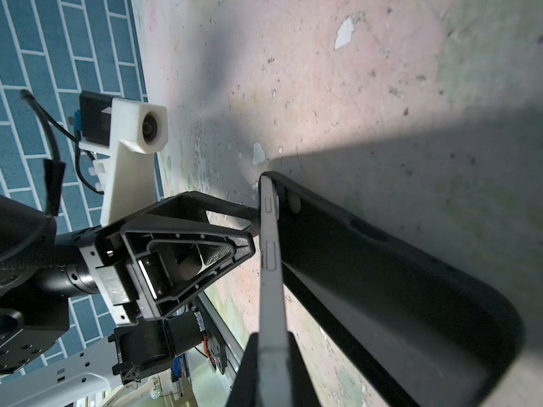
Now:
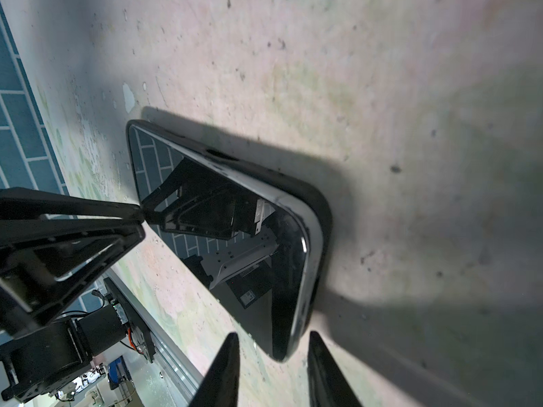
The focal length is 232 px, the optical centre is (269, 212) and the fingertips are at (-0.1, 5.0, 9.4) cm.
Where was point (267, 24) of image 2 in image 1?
[454, 138]
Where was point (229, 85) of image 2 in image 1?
[389, 175]
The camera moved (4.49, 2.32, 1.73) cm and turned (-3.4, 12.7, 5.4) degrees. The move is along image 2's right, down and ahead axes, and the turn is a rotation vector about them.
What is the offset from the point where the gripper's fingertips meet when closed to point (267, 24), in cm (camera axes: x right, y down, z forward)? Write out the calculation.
In image 1: (454, 138)
Lens distortion: small
Without the rotation = (454, 138) rotated by (3.4, -12.7, -5.4) degrees = (377, 120)
Disparity in x = 377 - 267 = 110 px
Pixels from centre = 377 - 269 = 108 px
Depth = (focal length · move right - pixels from centre · move ahead) / disparity = (232 · 4.49 - 108 · 1.73) / 110 = (1041.68 - 186.84) / 110 = 854.84 / 110 = 7.8 cm
Right of the camera ≈ -0.1 cm
Down from the camera ≈ -5.9 cm
Offset = (right, down, depth) - fingertips = (-0.1, -5.9, 7.8) - (-0.1, 5.0, 9.4) = (0.0, -10.9, -1.6) cm
Between the fingers? no
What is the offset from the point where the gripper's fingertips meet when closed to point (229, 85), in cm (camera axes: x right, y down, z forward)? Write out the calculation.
In image 1: (389, 175)
Lens distortion: small
Without the rotation = (389, 175) rotated by (3.4, -12.7, -5.4) degrees = (326, 156)
Disparity in x = 326 - 229 = 97 px
Pixels from centre = 326 - 269 = 57 px
Depth = (focal length · move right - pixels from centre · move ahead) / disparity = (232 · 4.49 - 57 · 1.73) / 97 = (1041.68 - 98.61) / 97 = 943.07 / 97 = 9.7 cm
Right of the camera ≈ -1.7 cm
Down from the camera ≈ -5.0 cm
Offset = (right, down, depth) - fingertips = (-1.7, -5.0, 9.7) - (-0.1, 5.0, 9.4) = (-1.6, -10.0, 0.3) cm
Between the fingers? no
